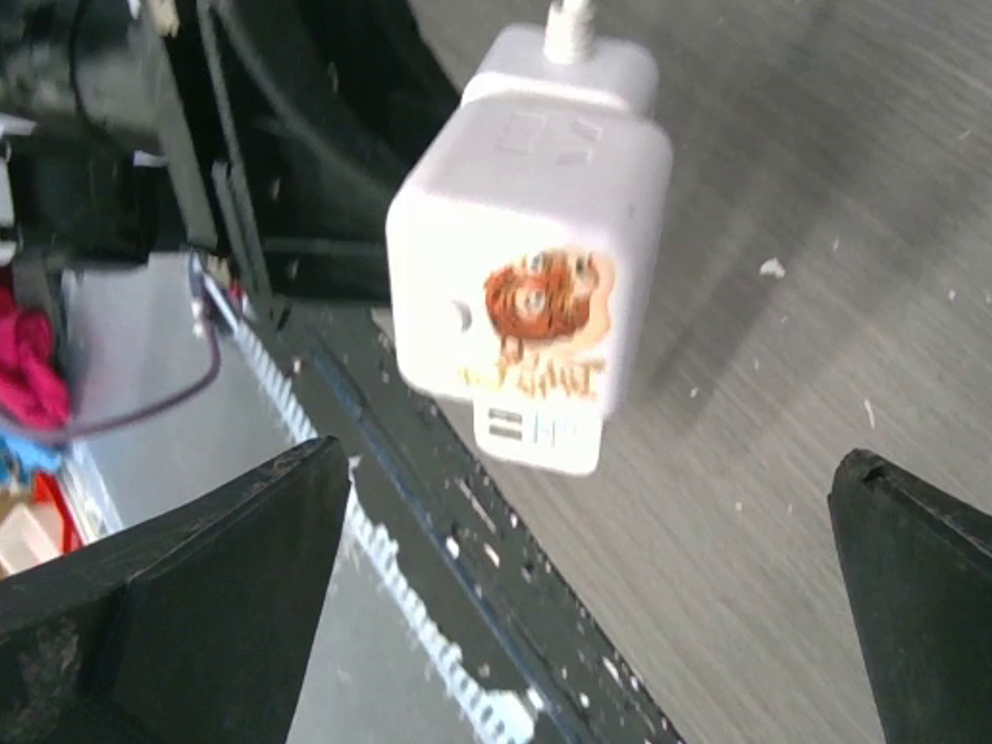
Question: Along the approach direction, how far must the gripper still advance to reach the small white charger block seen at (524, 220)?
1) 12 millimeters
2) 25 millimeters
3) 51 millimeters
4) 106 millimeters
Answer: 3

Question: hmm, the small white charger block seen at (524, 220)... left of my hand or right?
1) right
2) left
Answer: 2

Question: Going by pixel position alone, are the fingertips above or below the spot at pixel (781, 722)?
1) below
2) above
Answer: 2

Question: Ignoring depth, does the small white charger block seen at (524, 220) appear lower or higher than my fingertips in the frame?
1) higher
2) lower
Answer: 1

